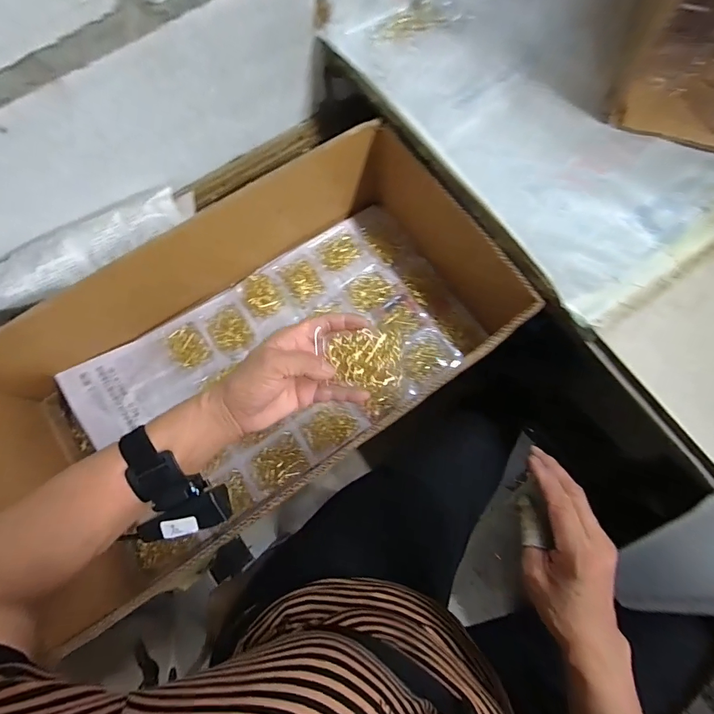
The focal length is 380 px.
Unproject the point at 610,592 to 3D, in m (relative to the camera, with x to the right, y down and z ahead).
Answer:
(0.196, 0.182, 0.296)

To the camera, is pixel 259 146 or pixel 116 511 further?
pixel 259 146

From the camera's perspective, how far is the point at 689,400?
2.358 feet

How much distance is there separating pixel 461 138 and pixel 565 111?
0.447ft

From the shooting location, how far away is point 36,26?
0.336 m

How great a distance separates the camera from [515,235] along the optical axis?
432 mm

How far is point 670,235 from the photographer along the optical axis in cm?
43.4

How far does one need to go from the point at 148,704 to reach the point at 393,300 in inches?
19.41

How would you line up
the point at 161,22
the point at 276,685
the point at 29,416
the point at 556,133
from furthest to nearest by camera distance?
the point at 29,416 → the point at 556,133 → the point at 161,22 → the point at 276,685

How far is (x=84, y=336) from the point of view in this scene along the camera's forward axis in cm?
50.4

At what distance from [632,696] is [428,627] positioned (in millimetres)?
179

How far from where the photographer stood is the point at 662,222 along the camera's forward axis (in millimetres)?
439

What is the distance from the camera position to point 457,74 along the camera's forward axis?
0.485 m

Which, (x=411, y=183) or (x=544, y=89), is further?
(x=411, y=183)

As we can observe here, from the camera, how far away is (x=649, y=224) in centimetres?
43.8

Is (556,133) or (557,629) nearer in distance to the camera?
(557,629)

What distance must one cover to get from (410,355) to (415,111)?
1.024 feet

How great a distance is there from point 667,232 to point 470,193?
0.742 feet

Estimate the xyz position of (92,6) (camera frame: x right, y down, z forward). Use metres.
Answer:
(-0.241, -0.319, 0.348)

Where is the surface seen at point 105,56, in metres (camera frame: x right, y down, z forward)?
(-0.253, -0.303, 0.385)

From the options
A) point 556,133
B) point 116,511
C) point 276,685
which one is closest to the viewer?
point 276,685

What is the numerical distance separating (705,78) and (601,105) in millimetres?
115

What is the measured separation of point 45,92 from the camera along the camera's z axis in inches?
14.92
